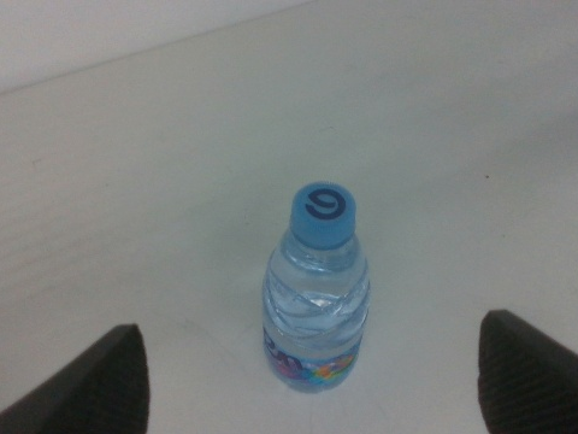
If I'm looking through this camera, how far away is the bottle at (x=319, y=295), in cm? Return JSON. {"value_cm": 29.8}
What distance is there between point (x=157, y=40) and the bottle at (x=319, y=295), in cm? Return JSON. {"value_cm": 45.9}
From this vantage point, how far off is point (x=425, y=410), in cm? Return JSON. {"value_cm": 35.6}
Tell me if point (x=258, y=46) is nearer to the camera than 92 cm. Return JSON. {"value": true}
